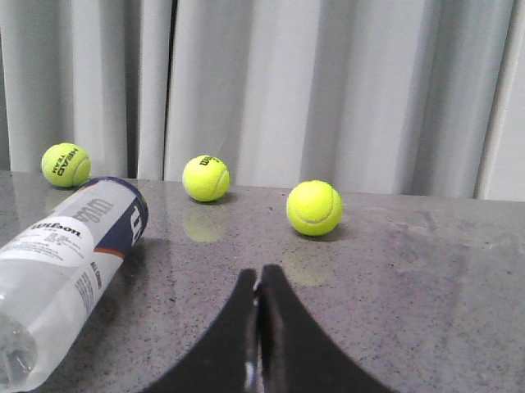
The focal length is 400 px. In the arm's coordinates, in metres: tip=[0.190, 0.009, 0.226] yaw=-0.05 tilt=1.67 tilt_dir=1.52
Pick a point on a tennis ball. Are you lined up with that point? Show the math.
Tennis ball: pixel (314, 205)
Spot straight below the gripper: below the image
Offset right in the image ~ 0.055 m
Offset up in the image ~ 0.341 m
Image right, in the arm's axes = (cos(yaw), sin(yaw)) = (cos(-0.05), sin(-0.05)) = (0.999, -0.050)
Image up, in the arm's axes = (-sin(yaw), cos(yaw)) = (0.050, 0.999)
Move = offset right * image right + offset up * image up = 0.055 * (0.999, -0.050) + 0.341 * (0.050, 0.999) = (0.072, 0.338) m
Target = tip + move = (0.190, 0.009) + (0.072, 0.338) = (0.262, 0.347) m
Length of the move = sqrt(0.072**2 + 0.338**2) = 0.346 m
Lined up (within 0.02 m)? 0.346 >= 0.02, so no
